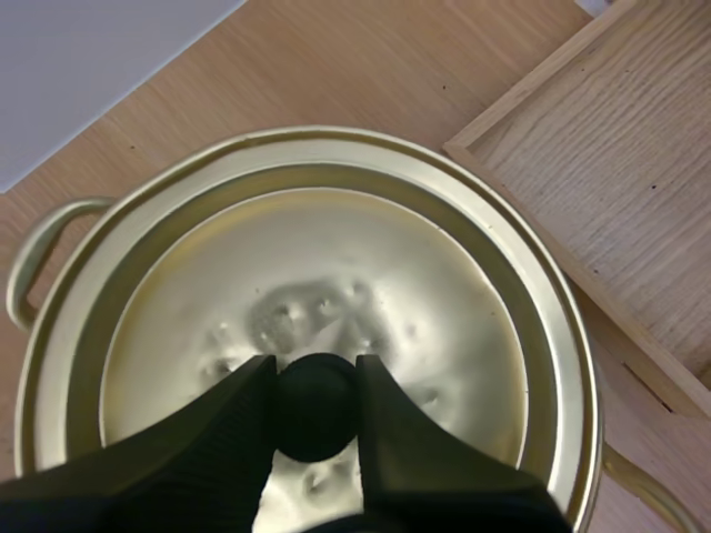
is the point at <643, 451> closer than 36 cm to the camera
Yes.
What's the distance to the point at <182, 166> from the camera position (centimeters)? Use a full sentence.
Relative to the camera, the point at <182, 166> sits at a depth of 13.5 cm.
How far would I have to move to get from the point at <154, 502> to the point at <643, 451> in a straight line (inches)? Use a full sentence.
The direct distance between the point at <154, 502> and the point at <643, 451> works out to 8.3 in.
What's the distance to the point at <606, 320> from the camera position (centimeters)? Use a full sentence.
The camera sees the point at <606, 320> at a depth of 18.6 cm.
